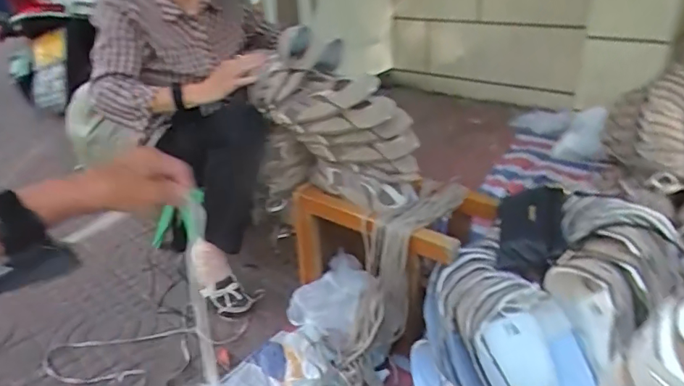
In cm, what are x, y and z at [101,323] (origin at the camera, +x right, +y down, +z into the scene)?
(-57.7, 31.3, 115.6)

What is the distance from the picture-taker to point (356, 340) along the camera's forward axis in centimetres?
95.7

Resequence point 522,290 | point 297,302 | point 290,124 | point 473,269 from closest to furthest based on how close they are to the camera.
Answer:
point 522,290
point 473,269
point 290,124
point 297,302

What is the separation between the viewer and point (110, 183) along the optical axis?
0.47 m

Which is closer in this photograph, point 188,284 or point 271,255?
point 188,284

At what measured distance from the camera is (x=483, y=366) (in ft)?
2.31

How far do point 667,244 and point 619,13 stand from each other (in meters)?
1.21

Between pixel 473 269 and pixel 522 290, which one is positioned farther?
pixel 473 269

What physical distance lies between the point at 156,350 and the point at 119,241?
0.44m

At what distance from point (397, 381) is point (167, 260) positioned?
2.311 feet

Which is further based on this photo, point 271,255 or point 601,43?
point 601,43

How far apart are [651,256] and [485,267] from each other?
0.807 ft

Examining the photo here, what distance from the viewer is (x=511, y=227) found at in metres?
0.88

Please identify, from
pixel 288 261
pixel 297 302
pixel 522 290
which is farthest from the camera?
pixel 288 261

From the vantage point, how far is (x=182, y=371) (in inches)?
39.46

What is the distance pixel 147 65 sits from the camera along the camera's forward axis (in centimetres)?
103.9

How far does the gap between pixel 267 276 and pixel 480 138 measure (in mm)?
955

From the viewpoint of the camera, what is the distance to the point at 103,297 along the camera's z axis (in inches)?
47.13

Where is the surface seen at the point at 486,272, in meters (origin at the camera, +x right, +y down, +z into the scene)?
(0.247, 0.135, 0.823)

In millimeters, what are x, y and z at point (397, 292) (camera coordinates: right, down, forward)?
(107, 191, 932)

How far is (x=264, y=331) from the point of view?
1103mm

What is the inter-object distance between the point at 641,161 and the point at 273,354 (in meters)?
1.03

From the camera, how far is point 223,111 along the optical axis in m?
1.04
